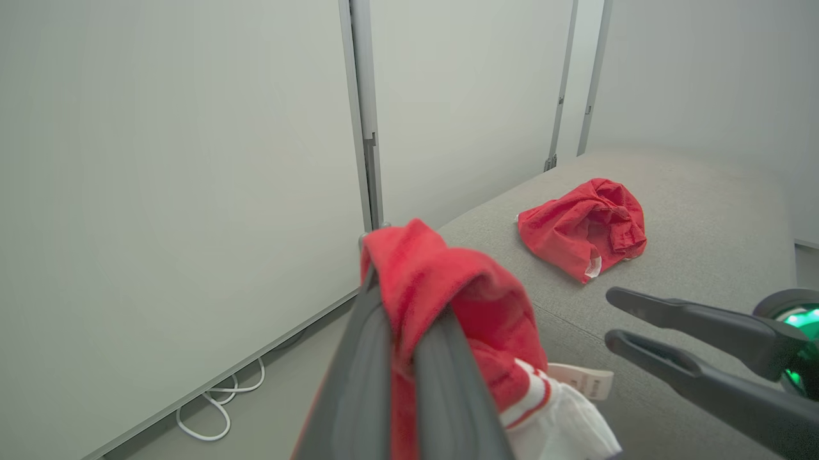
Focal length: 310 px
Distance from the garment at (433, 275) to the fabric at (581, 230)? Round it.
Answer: 46 cm
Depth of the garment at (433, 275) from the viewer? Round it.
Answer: 8 cm
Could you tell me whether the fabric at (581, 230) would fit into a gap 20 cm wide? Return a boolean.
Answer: true
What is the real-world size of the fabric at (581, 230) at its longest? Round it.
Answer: 18 cm
